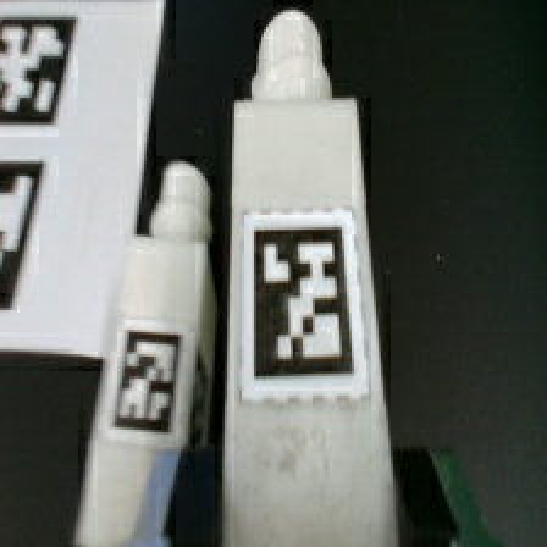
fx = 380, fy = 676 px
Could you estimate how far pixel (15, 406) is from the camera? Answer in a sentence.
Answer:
The camera sees pixel (15, 406) at a depth of 0.162m.
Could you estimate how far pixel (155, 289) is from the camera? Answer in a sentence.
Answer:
The camera sees pixel (155, 289) at a depth of 0.143m.
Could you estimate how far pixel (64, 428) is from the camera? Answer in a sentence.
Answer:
The camera sees pixel (64, 428) at a depth of 0.160m.
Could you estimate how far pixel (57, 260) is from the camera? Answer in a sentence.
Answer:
The camera sees pixel (57, 260) at a depth of 0.181m.
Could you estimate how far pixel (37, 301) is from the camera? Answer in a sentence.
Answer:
The camera sees pixel (37, 301) at a depth of 0.174m.
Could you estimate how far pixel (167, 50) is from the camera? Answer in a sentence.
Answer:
The camera sees pixel (167, 50) at a depth of 0.224m.
